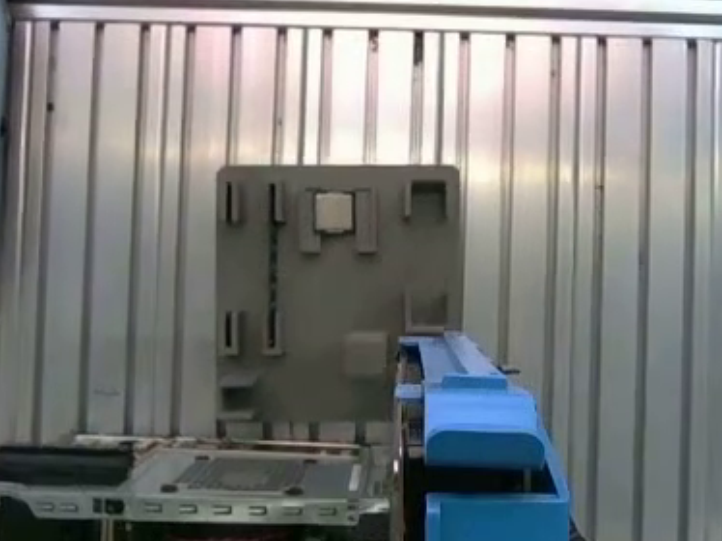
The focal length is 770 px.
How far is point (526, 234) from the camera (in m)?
0.664
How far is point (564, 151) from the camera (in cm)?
66.8
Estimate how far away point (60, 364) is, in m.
0.658
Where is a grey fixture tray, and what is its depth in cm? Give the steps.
Position in the image: (338, 283)
Opposite edges: (339, 165), (339, 420)
Apparent span = 420 - 165 = 255 px
Real span ≈ 21.7 cm
Distance from the camera = focal length * real span / apparent span = 770 * 21.7 / 255 = 65.5 cm
